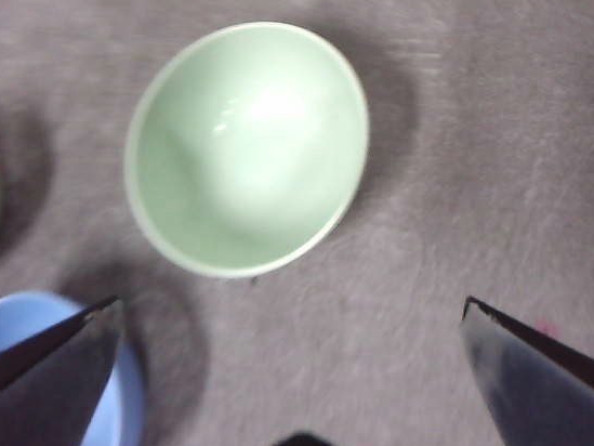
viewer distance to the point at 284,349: 29 cm
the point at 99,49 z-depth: 37 cm
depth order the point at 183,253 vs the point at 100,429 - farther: the point at 100,429
